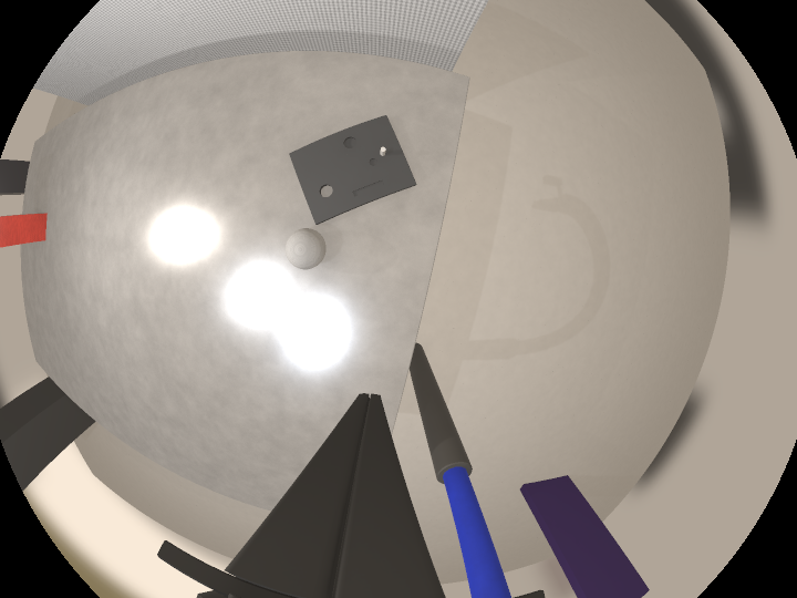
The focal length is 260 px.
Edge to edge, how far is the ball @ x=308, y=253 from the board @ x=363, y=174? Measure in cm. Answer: 1.4
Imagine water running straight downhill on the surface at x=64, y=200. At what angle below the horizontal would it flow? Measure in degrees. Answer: 0
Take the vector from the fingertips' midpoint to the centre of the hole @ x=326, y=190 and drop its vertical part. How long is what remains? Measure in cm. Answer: 16.6
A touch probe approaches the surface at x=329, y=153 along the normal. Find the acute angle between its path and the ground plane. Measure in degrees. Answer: 90
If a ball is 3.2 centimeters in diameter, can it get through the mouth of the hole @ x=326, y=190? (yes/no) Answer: no
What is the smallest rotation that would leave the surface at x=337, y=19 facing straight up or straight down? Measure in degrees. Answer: 90
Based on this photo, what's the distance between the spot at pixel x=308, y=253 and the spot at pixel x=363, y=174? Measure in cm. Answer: 15.3
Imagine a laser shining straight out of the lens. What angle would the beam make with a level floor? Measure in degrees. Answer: 77
